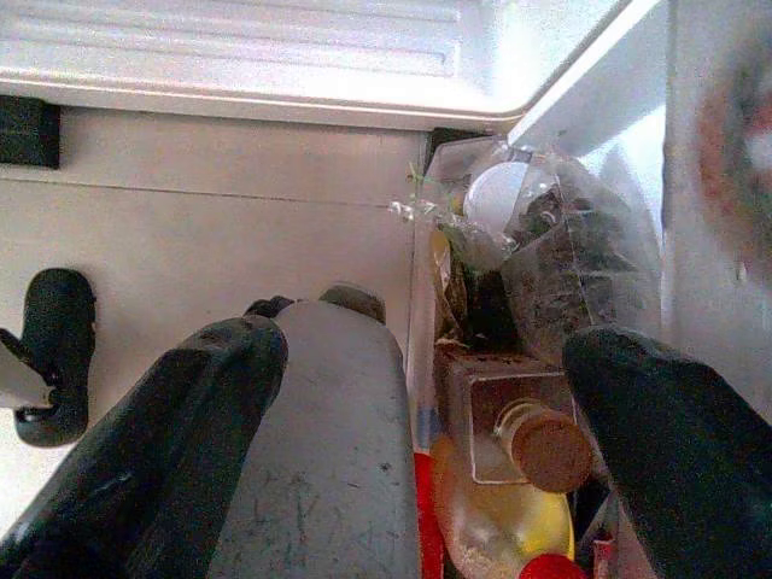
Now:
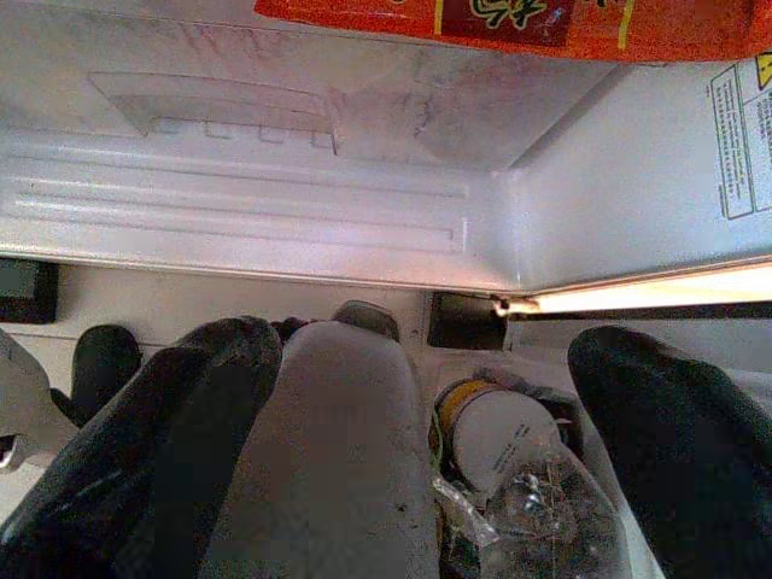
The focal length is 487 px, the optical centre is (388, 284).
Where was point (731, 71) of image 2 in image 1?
out of view
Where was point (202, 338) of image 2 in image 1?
on the gripper
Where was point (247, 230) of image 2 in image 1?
[248, 50]
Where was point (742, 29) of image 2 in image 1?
out of view
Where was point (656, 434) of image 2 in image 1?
on the gripper
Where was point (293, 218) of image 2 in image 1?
[292, 39]
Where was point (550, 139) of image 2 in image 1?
out of view
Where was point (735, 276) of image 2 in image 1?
out of view
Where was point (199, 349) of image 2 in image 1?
on the gripper
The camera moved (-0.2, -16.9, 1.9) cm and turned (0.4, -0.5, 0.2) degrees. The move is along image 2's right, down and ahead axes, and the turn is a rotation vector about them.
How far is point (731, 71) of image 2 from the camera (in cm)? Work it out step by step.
Same point in image 1: out of view, so can't triangulate
Estimated depth ~ 18.7 cm
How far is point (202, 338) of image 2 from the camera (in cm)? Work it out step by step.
Same point in image 1: it moves with the camera, so can't triangulate
Estimated depth ~ 8.0 cm
